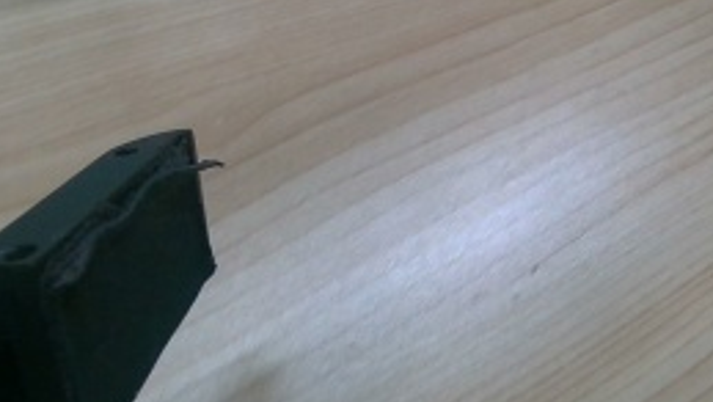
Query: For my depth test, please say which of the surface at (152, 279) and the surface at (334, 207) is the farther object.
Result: surface at (334, 207)
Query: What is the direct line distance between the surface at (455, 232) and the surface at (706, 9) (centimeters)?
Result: 13.8
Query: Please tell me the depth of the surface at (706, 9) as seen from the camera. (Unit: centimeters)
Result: 20.2
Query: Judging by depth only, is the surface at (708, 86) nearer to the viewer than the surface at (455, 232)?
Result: no
